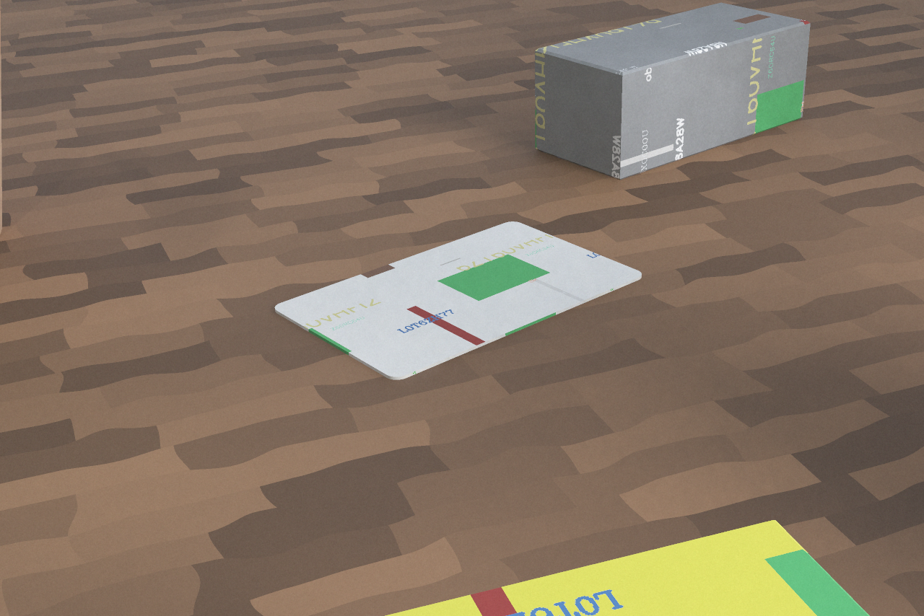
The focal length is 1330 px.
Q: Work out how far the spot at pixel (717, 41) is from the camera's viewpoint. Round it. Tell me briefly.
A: Somewhere near 44cm.
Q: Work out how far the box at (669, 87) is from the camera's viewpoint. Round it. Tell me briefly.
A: Somewhere near 43cm.
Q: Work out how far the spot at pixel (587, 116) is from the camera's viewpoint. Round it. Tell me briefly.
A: Somewhere near 43cm.
